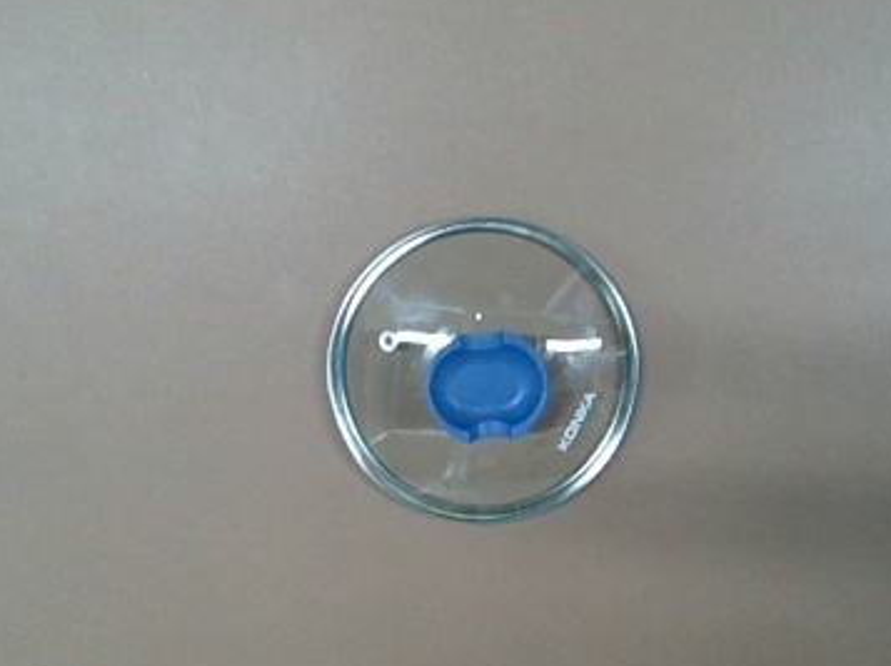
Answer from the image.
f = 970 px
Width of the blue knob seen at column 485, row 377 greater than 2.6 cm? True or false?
True.

